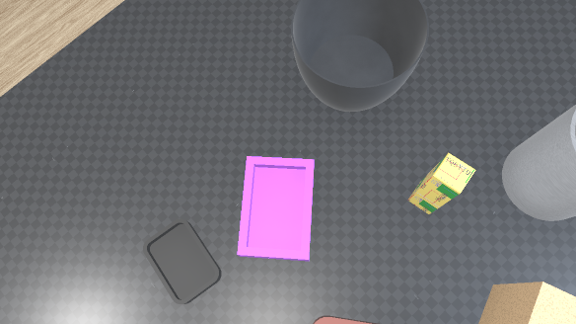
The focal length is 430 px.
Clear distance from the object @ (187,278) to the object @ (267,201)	2.2 centimetres
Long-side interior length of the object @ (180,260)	6.4 centimetres
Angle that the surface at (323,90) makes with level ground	85 degrees
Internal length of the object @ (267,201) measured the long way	8.0 centimetres
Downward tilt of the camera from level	72 degrees
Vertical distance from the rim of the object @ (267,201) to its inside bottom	1.0 centimetres
